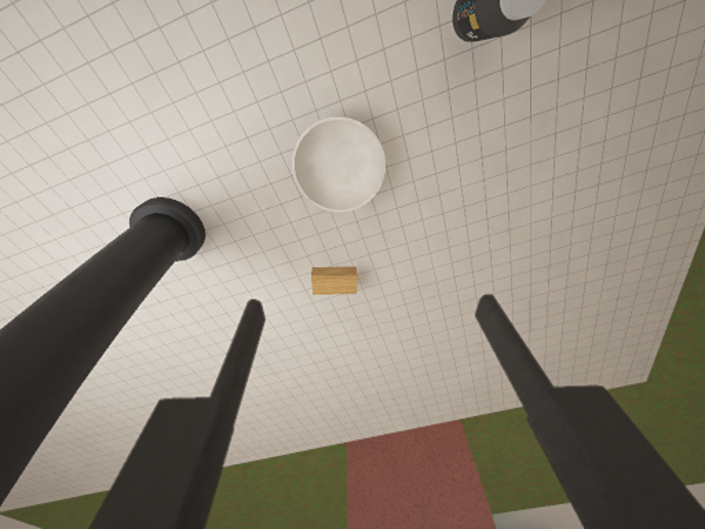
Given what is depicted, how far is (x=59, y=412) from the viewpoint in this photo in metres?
0.190

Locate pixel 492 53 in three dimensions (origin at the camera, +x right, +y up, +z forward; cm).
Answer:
(14.7, 22.3, 30.8)

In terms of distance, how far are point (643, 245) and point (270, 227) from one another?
22.26 inches

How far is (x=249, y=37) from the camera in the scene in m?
0.295

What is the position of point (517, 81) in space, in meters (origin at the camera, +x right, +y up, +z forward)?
(0.182, 0.202, 0.323)

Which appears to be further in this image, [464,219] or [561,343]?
[561,343]

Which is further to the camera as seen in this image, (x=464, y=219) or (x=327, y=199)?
(x=464, y=219)

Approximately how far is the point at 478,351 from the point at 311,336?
0.328 metres

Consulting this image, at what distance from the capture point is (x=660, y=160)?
0.376m

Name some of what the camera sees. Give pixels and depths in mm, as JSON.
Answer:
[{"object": "block", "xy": [333, 280], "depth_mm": 439}, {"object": "bowl", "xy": [338, 164], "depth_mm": 363}, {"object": "bottle", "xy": [492, 17], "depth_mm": 231}]

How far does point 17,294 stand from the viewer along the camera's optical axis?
0.463 metres

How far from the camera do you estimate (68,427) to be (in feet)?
2.236

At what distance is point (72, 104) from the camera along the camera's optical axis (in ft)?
1.055

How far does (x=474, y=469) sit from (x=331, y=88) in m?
2.056

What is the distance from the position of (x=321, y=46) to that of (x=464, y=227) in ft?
0.940

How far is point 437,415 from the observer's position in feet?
2.298

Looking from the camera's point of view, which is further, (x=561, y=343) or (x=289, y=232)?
(x=561, y=343)

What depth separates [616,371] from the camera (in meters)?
0.624
